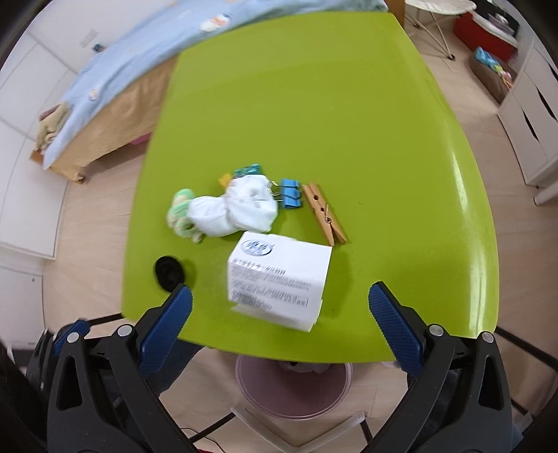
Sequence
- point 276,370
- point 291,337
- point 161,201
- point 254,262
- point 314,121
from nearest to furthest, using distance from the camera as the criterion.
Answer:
point 254,262
point 291,337
point 314,121
point 161,201
point 276,370

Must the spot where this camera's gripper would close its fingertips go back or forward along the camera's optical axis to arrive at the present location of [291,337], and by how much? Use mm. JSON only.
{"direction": "forward", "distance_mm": 34}

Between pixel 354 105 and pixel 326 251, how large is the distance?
0.567 feet

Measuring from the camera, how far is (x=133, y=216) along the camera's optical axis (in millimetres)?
251

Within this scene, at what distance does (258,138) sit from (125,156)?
1.16m

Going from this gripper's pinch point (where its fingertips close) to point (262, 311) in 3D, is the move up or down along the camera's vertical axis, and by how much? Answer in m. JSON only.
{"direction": "down", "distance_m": 0.024}

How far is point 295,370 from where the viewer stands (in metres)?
0.46

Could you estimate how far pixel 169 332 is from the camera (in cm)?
7.7

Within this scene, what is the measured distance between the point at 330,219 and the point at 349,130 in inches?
4.02

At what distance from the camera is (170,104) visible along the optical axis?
0.30 m

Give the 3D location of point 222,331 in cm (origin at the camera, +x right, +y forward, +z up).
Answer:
(-5.3, 17.9, -9.9)

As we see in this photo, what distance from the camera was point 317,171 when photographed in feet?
0.64

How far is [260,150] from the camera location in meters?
0.22

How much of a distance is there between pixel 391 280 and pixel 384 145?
128 mm

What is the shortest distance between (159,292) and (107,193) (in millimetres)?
1126

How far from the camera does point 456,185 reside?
0.512 ft

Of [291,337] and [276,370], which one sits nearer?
[291,337]

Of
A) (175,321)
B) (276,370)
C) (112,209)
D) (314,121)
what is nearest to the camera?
(175,321)

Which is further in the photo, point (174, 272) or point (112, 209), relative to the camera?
point (112, 209)

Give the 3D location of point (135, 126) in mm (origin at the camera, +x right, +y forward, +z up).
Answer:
(-568, 642, 393)

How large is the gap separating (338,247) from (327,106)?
157mm

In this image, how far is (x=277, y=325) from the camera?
0.17 metres

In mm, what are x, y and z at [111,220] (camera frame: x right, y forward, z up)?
(-854, 852, 26)

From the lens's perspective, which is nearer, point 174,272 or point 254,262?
point 254,262

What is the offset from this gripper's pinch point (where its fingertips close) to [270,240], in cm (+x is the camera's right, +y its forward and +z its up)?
(-0.7, 2.2, 2.6)

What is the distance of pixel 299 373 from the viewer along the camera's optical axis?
45.7cm

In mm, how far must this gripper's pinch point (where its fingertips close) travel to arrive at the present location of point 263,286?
13
